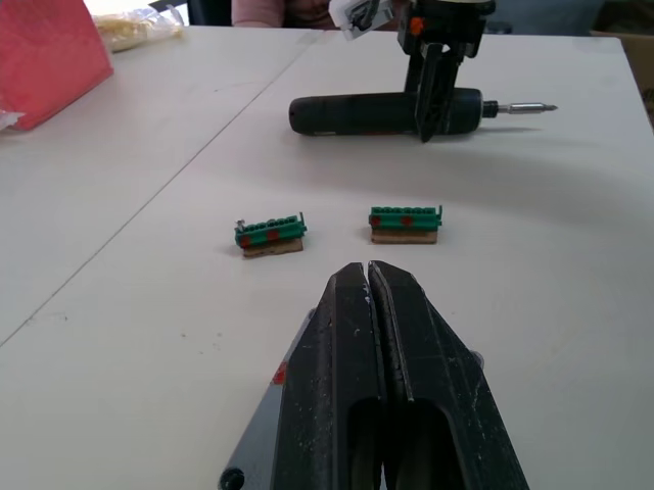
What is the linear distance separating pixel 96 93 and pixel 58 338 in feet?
1.208

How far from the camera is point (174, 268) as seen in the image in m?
0.264

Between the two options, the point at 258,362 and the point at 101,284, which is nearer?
the point at 258,362

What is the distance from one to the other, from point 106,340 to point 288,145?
221 millimetres

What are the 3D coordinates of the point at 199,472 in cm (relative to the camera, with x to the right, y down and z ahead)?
(-5.5, 9.9, 17.1)

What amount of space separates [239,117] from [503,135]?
25.3cm

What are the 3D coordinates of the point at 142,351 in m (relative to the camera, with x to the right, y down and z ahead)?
(-0.101, 0.059, 0.219)

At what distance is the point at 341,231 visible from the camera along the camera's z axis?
279 millimetres

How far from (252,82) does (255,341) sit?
35.7 cm

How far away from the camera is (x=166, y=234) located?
11.41 inches

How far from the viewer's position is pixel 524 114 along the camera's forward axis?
37.6 cm

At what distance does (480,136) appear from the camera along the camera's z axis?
0.351m

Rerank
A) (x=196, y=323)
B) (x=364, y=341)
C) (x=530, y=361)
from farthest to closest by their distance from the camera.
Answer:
(x=196, y=323) → (x=530, y=361) → (x=364, y=341)

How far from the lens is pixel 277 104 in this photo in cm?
42.8

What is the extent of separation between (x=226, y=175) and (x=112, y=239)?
4.01 inches

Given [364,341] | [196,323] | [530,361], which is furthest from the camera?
[196,323]

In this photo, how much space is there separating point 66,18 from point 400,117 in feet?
1.291

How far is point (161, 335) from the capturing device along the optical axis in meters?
0.226

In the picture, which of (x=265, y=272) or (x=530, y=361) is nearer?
(x=530, y=361)

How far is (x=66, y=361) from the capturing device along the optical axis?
8.58 inches

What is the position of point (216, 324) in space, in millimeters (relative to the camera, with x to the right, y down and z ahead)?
(-63, 46, 229)

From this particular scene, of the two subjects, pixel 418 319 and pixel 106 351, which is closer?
pixel 418 319

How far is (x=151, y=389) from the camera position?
202 mm
